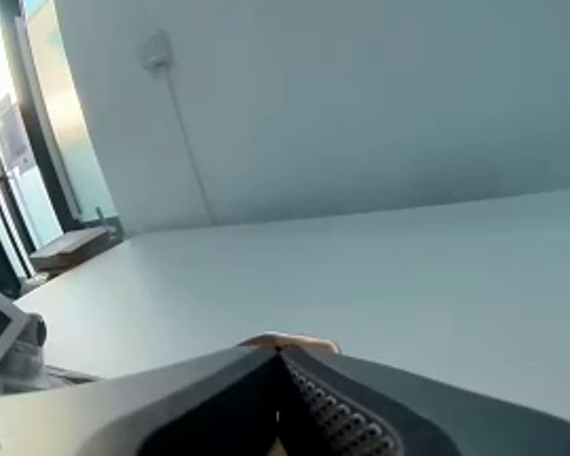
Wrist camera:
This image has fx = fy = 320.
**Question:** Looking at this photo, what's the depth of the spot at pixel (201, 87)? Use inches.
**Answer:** 29 in

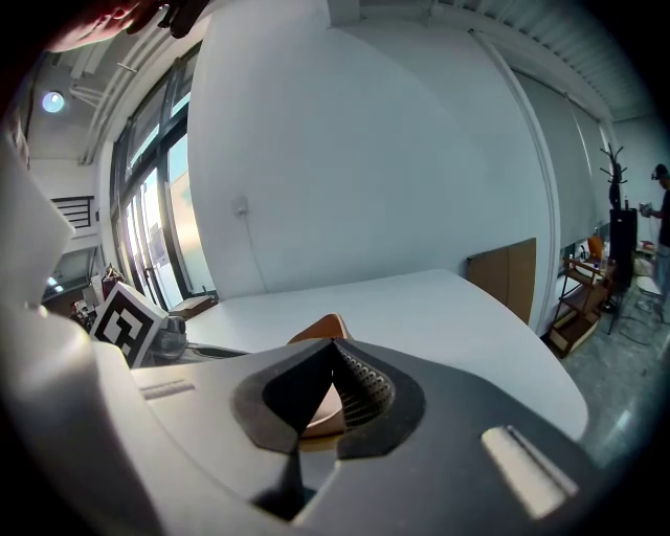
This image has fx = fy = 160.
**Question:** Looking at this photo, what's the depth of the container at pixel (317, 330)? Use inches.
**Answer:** 10 in

